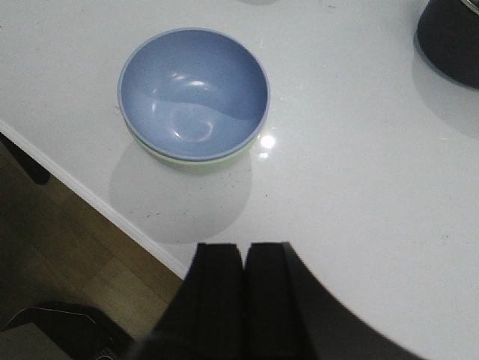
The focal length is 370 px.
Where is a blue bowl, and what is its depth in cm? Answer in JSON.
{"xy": [193, 91], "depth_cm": 39.0}
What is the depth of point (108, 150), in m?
0.380
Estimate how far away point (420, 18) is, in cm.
49.1
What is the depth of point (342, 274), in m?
0.336
